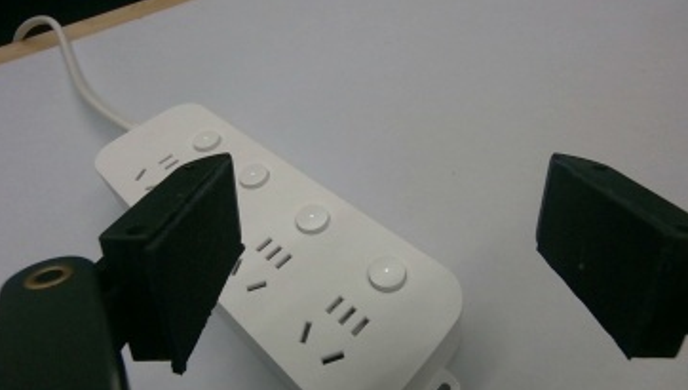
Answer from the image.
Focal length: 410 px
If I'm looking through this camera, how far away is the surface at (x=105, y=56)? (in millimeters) About 380 millimetres
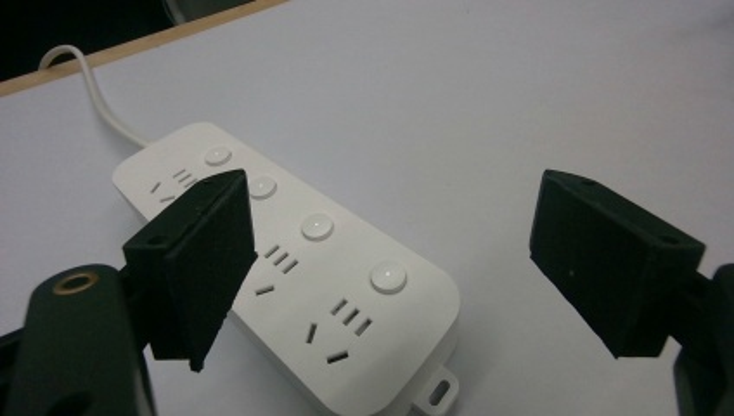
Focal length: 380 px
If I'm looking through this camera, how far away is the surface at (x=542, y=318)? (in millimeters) About 168 millimetres
